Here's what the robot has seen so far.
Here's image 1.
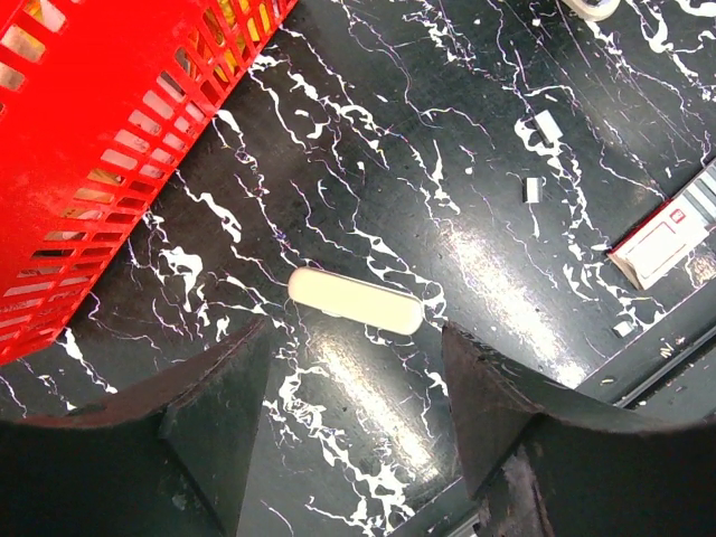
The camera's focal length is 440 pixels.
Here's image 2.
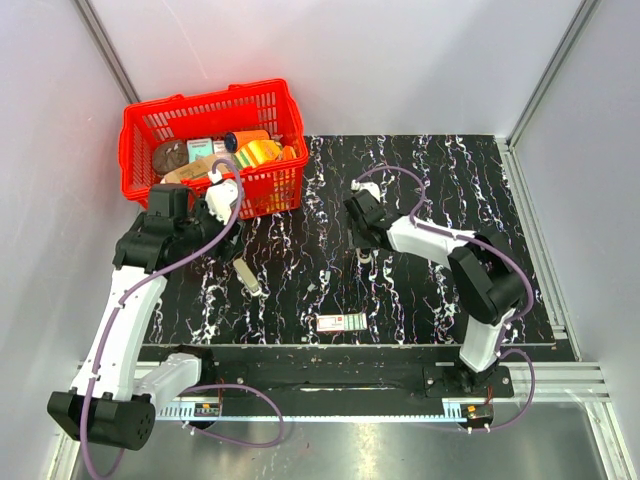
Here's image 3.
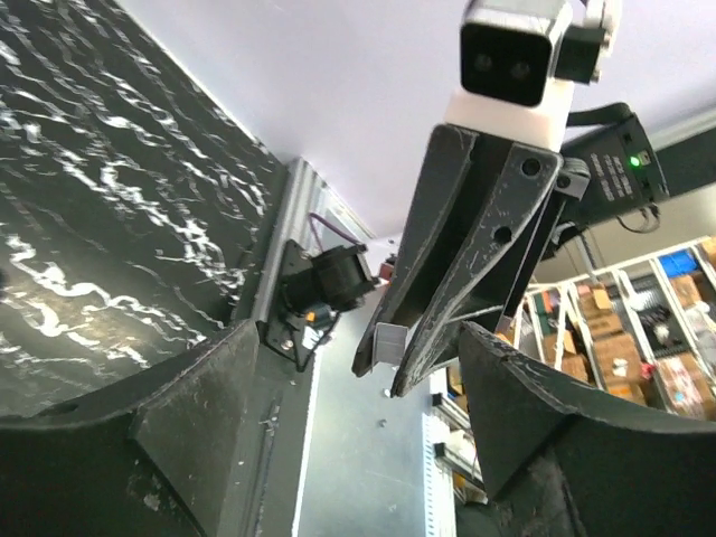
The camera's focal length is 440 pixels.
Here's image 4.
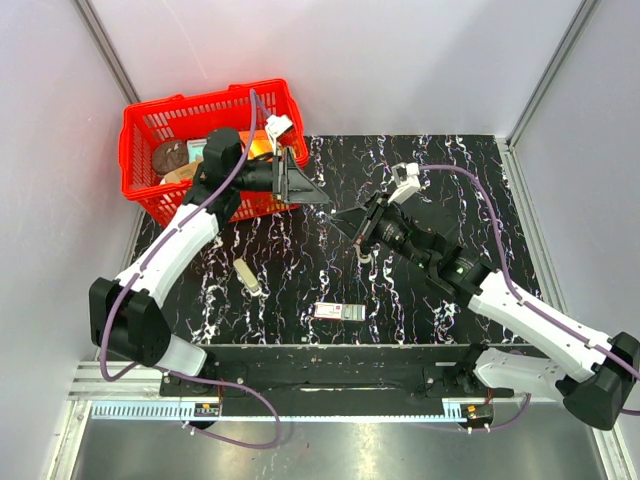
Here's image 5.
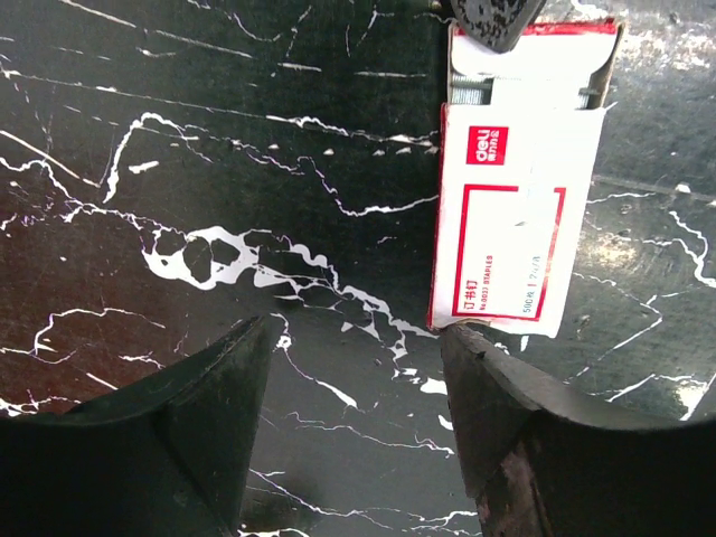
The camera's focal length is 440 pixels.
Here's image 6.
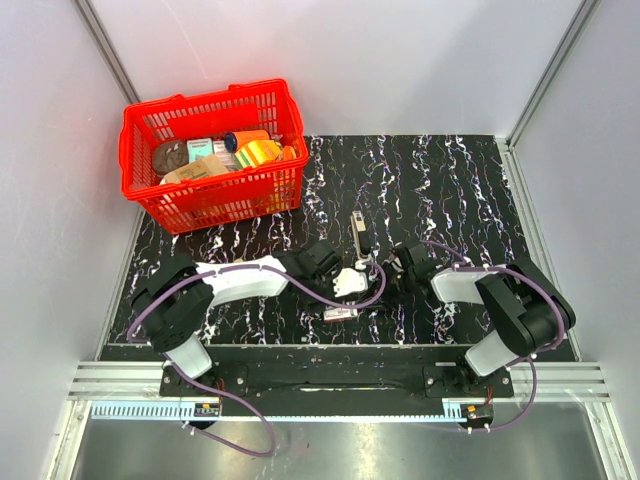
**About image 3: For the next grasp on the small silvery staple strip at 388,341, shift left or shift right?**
Right

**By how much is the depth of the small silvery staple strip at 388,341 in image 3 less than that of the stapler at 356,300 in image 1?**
14.6 centimeters

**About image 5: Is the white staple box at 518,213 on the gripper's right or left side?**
Right

